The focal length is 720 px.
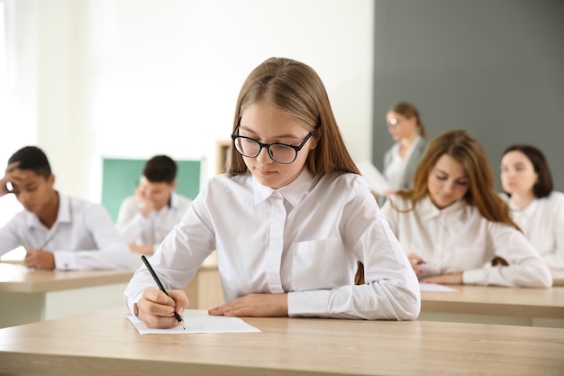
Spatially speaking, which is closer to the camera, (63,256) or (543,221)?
(63,256)

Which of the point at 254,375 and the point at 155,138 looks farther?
the point at 155,138

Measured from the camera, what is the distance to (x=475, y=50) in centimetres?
632

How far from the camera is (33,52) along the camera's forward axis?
675cm

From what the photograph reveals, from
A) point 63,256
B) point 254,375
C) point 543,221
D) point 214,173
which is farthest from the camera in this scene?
point 214,173

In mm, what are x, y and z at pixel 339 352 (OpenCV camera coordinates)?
(97, 277, 1217)

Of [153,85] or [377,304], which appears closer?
[377,304]

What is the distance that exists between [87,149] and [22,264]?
394 cm

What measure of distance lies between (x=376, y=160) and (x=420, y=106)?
61 centimetres

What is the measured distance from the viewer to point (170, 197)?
5559 millimetres

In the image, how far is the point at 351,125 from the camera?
21.4ft

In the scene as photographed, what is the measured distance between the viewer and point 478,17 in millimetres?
6320

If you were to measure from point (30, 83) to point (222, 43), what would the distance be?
6.03 ft

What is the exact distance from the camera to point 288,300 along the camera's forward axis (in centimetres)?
170

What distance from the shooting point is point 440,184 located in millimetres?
3131

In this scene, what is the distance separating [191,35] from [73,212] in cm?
385

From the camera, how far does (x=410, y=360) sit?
1156mm

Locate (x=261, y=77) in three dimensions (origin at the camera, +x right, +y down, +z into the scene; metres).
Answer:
(-0.05, -0.27, 1.77)

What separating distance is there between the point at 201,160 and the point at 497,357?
5.91m

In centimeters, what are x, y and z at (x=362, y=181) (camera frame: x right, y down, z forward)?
(21, -2, 186)

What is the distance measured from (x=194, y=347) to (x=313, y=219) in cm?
68

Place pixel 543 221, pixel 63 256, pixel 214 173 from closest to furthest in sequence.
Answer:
pixel 63 256, pixel 543 221, pixel 214 173

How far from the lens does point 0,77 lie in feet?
20.9
